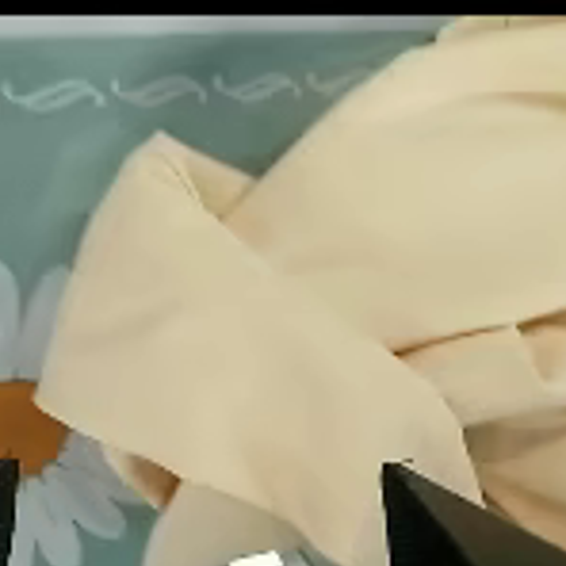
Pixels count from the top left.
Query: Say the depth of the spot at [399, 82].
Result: 31.7 centimetres
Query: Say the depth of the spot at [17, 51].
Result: 28.5 centimetres
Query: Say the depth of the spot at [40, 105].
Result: 29.0 centimetres
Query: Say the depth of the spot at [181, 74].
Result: 30.8 centimetres
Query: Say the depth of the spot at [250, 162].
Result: 32.2 centimetres
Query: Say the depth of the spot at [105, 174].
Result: 30.1 centimetres
